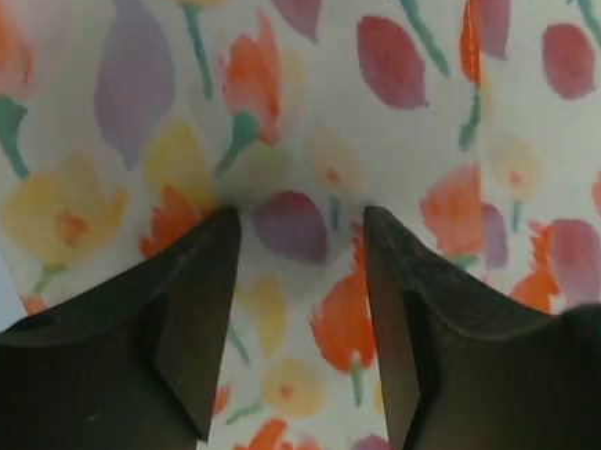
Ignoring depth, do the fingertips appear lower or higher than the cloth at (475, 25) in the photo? lower
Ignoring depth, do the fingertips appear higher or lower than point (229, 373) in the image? higher
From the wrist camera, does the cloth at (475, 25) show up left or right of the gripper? right
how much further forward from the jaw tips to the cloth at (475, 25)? 25 millimetres
